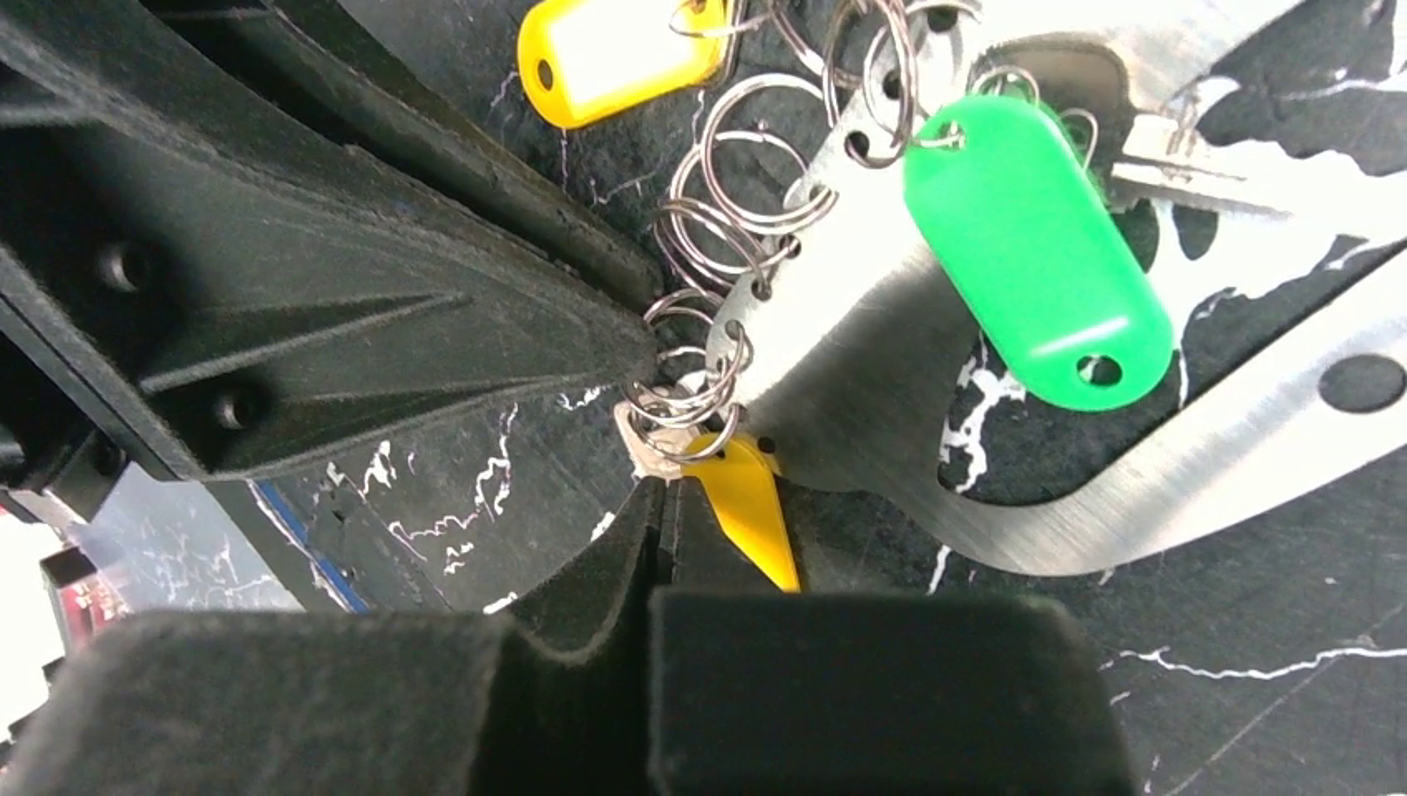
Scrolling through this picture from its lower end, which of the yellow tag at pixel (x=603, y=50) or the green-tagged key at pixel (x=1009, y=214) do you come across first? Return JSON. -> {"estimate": "the green-tagged key"}
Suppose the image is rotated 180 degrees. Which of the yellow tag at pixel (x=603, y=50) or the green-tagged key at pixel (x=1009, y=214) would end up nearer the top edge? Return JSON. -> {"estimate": "the green-tagged key"}
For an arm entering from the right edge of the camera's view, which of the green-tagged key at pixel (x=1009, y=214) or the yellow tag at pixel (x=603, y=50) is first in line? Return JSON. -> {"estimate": "the green-tagged key"}
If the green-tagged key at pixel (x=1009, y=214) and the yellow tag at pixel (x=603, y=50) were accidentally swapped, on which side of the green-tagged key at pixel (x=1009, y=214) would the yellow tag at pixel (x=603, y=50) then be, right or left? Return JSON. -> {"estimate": "right"}
